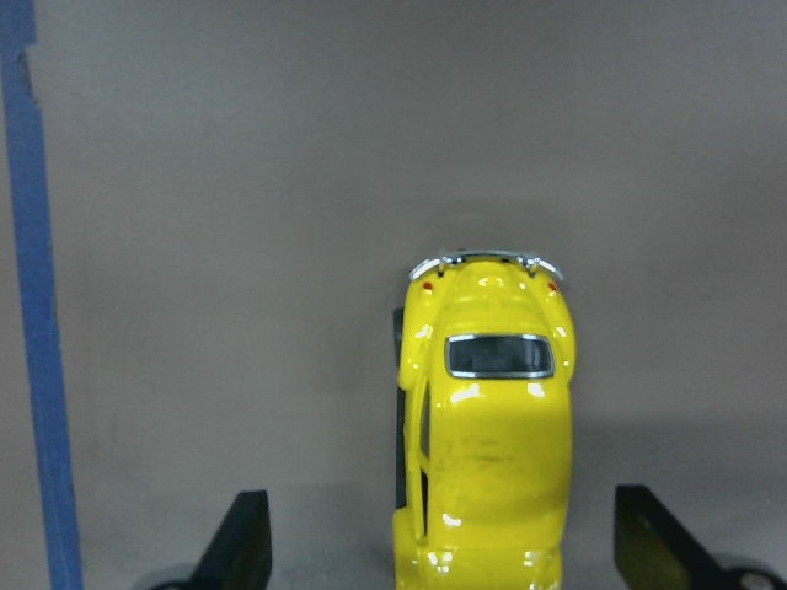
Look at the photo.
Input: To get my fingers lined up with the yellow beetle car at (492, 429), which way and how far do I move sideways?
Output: Right by 1.2 centimetres.
